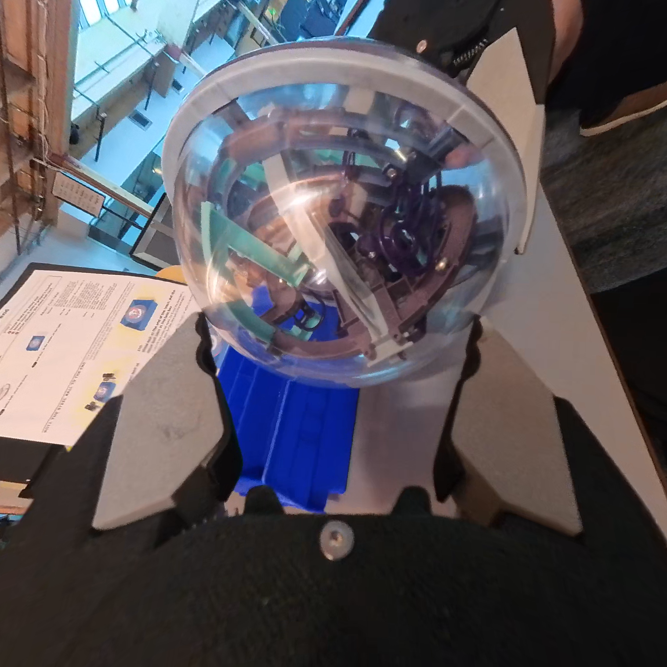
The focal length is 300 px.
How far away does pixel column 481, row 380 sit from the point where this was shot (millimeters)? 87 mm
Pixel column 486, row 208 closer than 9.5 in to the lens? yes
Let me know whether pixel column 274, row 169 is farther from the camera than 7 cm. yes
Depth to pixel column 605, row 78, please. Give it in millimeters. 199 mm
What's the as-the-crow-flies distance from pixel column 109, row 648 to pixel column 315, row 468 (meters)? 0.25 m
